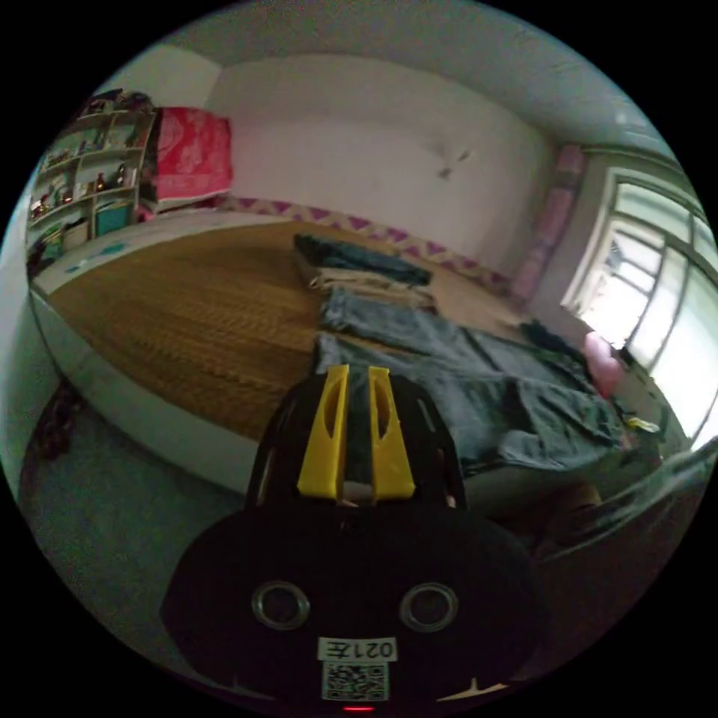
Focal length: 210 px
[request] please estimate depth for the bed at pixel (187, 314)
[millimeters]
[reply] 248 mm from the camera.
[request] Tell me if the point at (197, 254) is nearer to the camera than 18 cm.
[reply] no
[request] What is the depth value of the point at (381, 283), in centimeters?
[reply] That's 52.7 cm.
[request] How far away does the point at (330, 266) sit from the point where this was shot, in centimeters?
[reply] Estimated at 46.0 cm.
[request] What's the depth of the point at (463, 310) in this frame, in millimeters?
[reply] Estimated at 749 mm.
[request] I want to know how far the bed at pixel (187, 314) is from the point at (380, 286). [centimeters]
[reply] About 44.0 cm apart.
